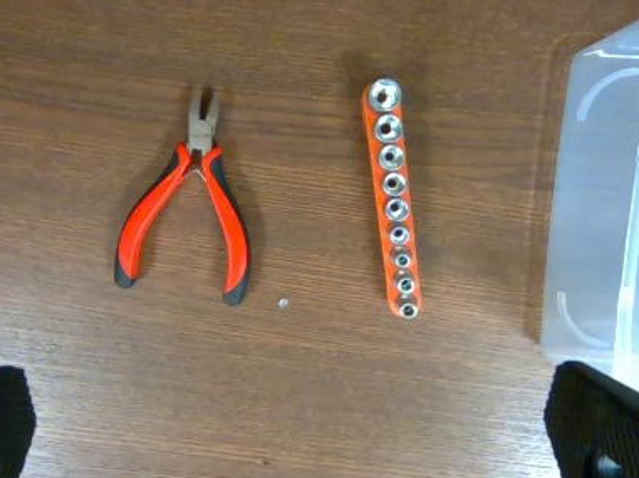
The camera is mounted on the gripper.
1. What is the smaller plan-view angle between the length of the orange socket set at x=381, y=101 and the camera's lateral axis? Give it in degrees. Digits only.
83
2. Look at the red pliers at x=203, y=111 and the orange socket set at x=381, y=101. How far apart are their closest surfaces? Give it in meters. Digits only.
0.065
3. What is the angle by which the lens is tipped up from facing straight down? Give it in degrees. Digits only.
8
